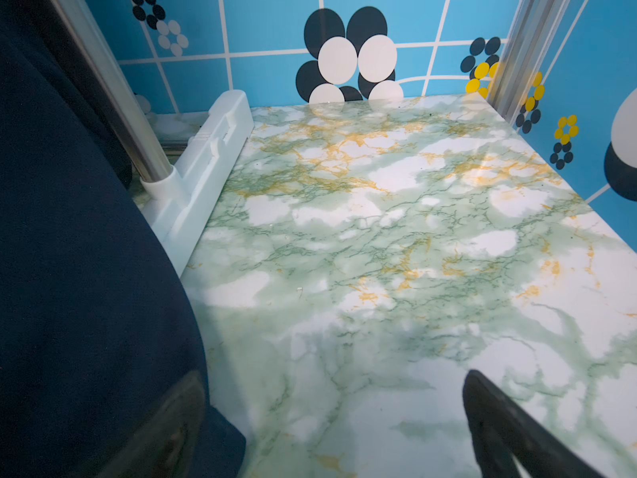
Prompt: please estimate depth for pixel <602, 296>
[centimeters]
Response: 18.7 cm

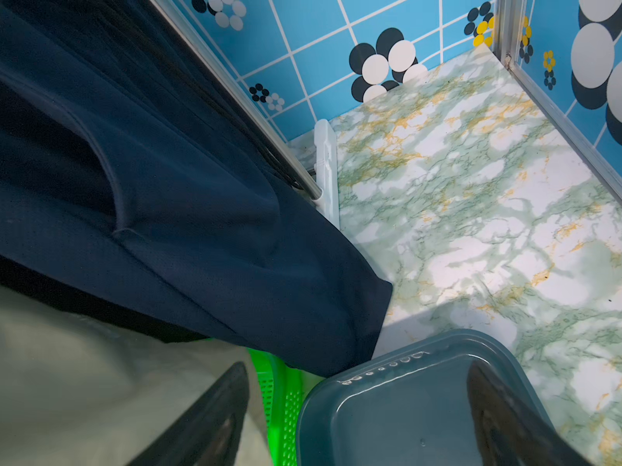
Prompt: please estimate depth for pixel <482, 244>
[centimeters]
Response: 32.6 cm

